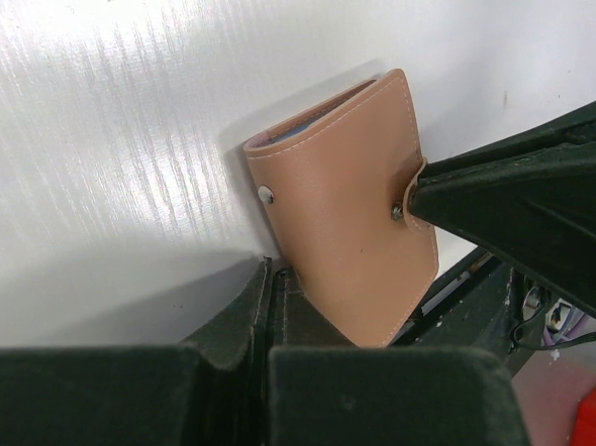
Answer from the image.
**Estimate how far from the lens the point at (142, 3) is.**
0.106 meters.

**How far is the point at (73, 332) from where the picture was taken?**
Its depth is about 0.113 meters.

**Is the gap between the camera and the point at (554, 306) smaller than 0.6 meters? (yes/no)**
yes

